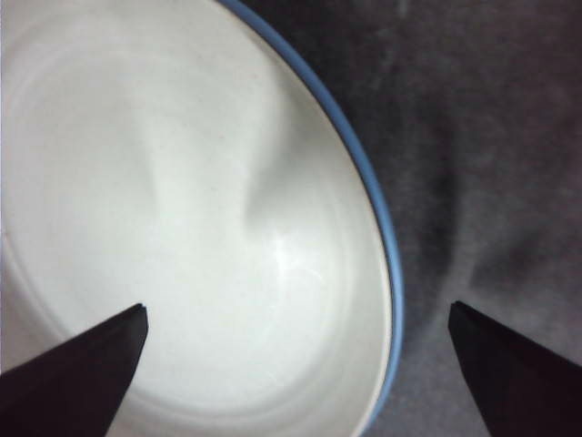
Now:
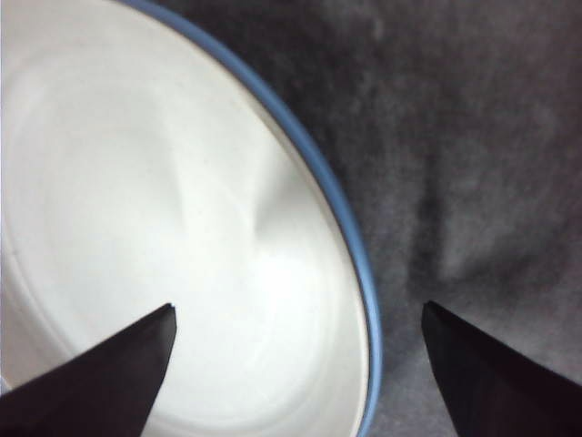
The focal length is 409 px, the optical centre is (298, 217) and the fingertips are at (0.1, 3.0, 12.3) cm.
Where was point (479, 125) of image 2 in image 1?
[496, 102]
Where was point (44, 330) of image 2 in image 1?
[36, 313]
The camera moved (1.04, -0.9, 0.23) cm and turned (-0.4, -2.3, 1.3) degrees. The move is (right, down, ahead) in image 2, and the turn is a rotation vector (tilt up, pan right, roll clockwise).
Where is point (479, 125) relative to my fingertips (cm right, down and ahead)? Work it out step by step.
Match in image 1: (496, 102)
Lens distortion: small
With the camera's turn undone = (496, 102) rotated by (0.4, 2.3, -1.3) degrees = (514, 92)
Shift in x = 514 − 479 = 35 px
Pixels from centre = 514 − 298 = 216 px
Depth = (focal length × move right − pixels from centre × move ahead) / shift = (409 × 1.04 − 216 × 0.23) / 35 = (425.36 − 49.68) / 35 = 375.68 / 35 = 10.7 cm
Right of the camera = (x − centre x) × depth / focal length = (479 − 298) × 10.7 / 409 = 4.7 cm
Down from the camera = (y − centre y) × depth / focal length = (125 − 217) × 10.7 / 409 = -2.4 cm
Offset = (right, down, depth) − fingertips = (4.7, -2.4, 10.7) − (0.1, 3.0, 12.3) = (4.6, -5.4, -1.6) cm
Would the fingertips close on that exact spot? no
